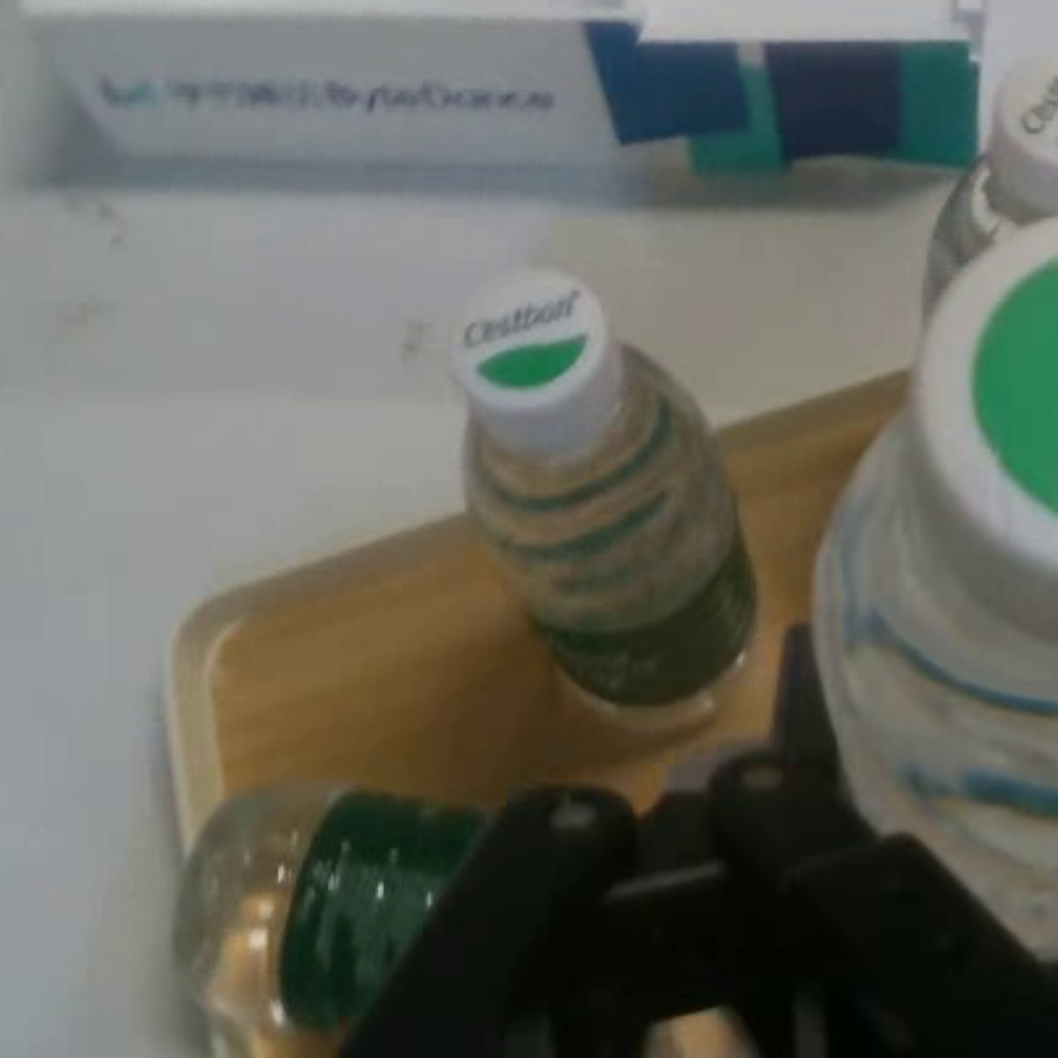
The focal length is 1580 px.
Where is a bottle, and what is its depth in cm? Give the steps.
Location: (597, 486)
Edges: (496, 560), (709, 435)
Span in pixels = √((709 − 496)² + (560 − 435)²) = 247 px
True span ≈ 5.4 cm
Depth = focal length × true span ÷ span in pixels = 1580 × 5.4 ÷ 247 = 34.5 cm
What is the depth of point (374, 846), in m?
0.375
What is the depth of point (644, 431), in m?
0.330
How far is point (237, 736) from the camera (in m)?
0.475
